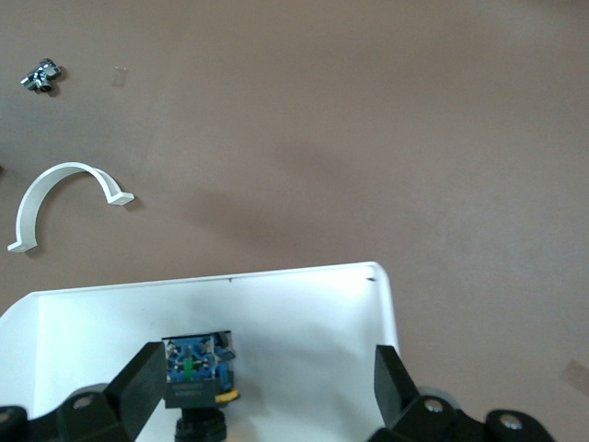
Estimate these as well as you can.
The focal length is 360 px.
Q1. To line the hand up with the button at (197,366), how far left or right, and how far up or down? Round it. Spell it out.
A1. Five centimetres left, three centimetres down

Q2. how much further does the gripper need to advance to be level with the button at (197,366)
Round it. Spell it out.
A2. Four centimetres

